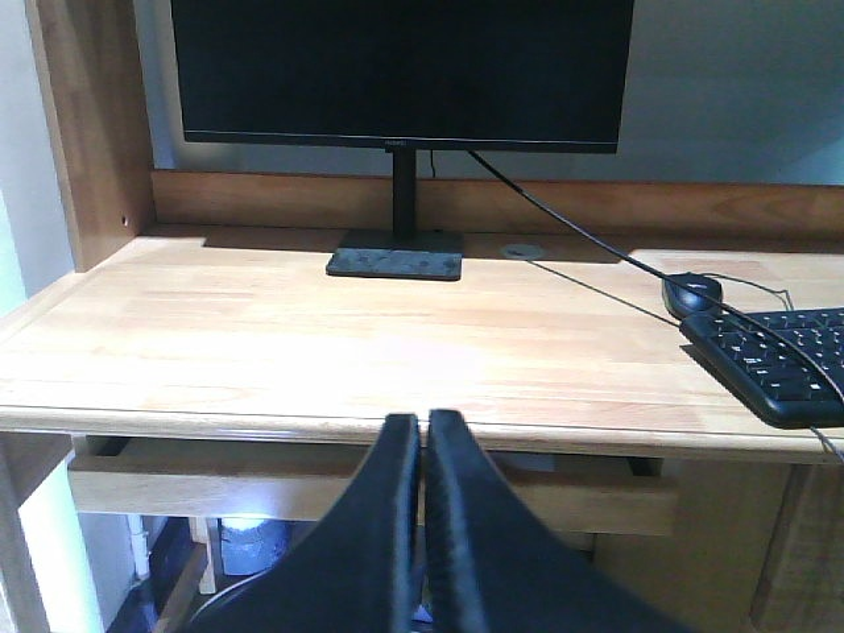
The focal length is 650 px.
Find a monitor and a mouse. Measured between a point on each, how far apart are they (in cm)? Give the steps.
Monitor: at (396, 73), depth ≈ 79.2 cm
Mouse: at (687, 297), depth ≈ 72.8 cm
Difference across the image ≈ 42.4 cm
Depth difference = 79.2 − 72.8 = 6.4 cm
Total distance = √(difference across the image² + depth difference²) = √(42.4² + 6.4²) = 42.9 cm
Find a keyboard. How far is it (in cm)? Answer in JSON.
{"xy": [778, 356], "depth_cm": 58.7}
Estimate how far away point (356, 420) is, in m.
0.53
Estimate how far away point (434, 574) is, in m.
0.10
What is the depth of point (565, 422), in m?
0.54
